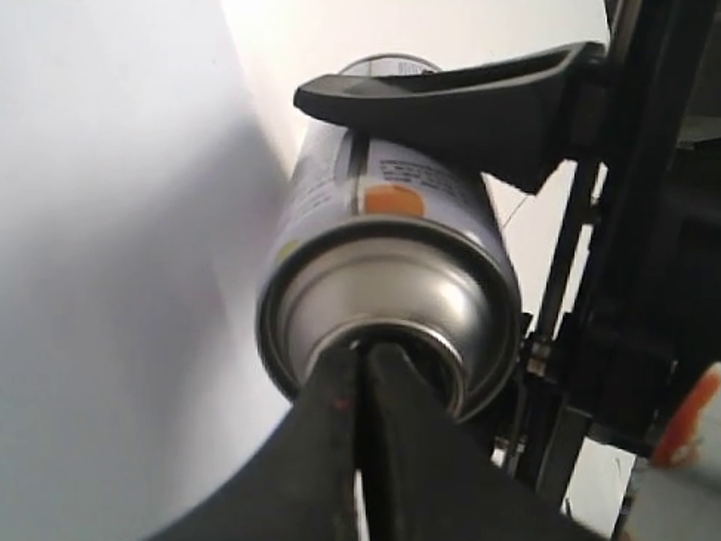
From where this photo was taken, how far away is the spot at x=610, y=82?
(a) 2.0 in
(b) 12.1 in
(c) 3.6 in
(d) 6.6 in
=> d
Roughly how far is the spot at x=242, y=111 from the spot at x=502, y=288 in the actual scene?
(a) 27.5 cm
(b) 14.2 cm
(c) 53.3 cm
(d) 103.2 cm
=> b
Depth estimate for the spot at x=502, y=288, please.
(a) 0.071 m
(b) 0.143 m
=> b
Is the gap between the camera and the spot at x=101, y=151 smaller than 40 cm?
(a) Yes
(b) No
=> a
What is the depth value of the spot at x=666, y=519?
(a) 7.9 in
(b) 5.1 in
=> b
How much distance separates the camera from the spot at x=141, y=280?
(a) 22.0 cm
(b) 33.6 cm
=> a
